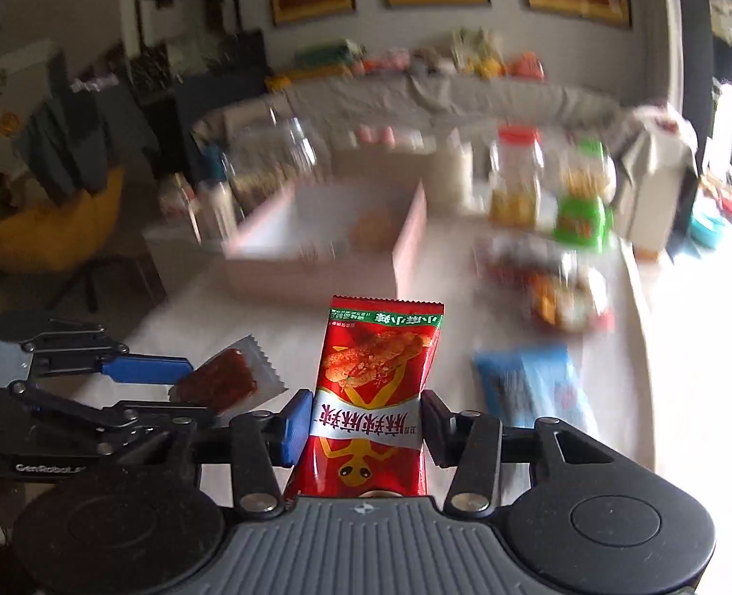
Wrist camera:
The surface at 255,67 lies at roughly 2205 mm from the camera.
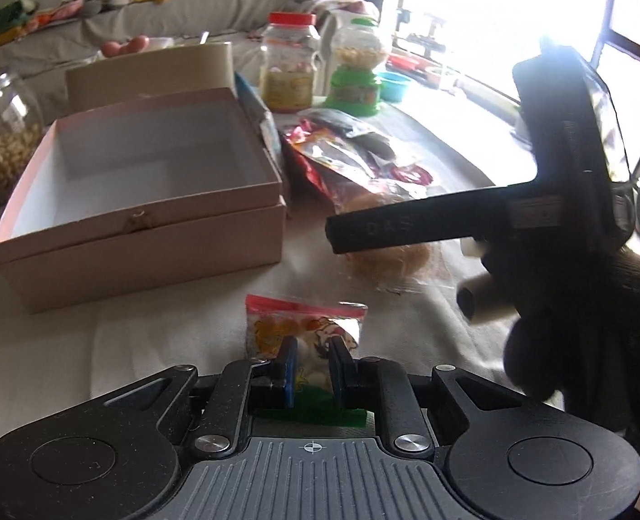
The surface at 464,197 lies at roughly 133 mm from the camera.
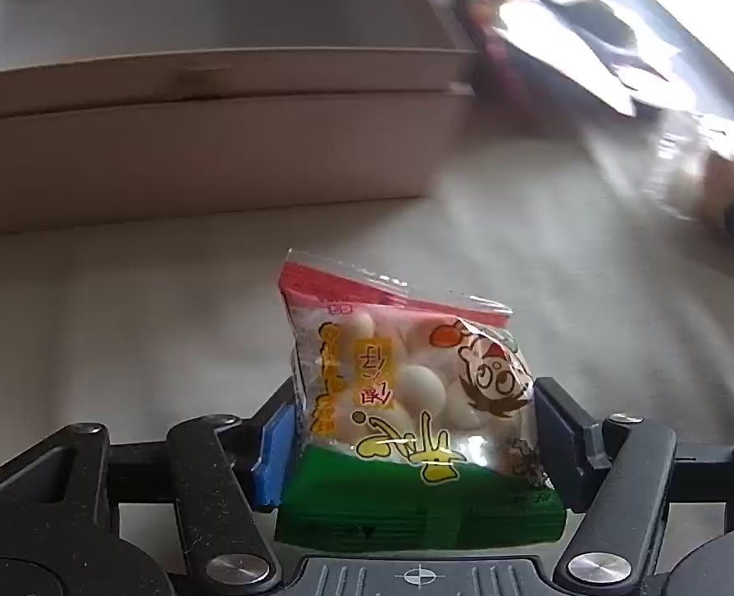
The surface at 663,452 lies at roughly 87 mm from the camera.
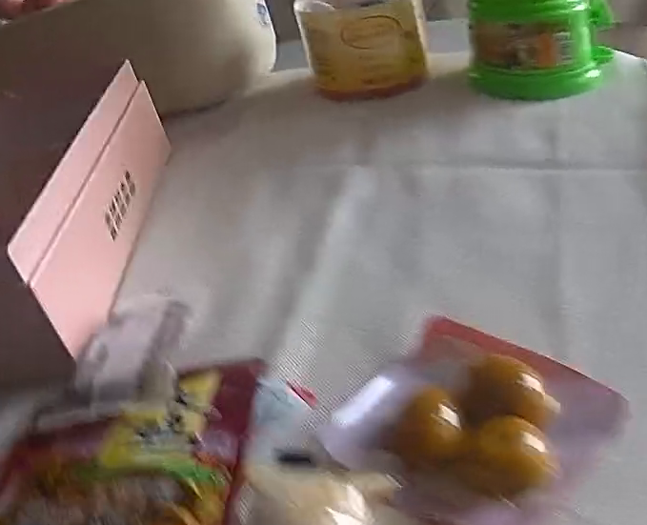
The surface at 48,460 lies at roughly 223 mm from the camera.
